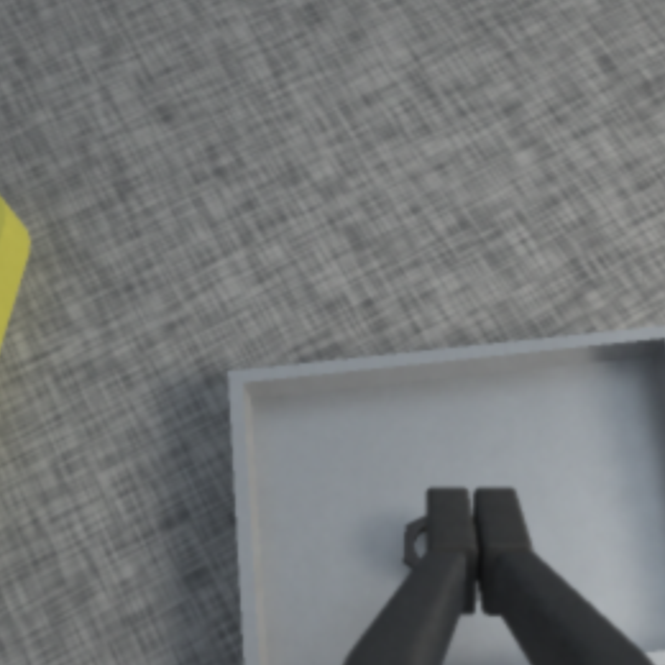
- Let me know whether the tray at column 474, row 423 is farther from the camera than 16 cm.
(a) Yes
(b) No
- a
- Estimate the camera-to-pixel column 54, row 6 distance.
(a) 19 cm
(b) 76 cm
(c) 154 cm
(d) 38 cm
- d
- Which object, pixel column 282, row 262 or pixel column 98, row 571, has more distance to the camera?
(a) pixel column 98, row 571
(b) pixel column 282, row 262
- b
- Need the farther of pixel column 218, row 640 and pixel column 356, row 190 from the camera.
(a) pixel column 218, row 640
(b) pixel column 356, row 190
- b
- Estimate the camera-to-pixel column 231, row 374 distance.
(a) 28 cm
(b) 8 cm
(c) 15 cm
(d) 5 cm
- a
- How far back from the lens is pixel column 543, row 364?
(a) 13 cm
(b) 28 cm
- b
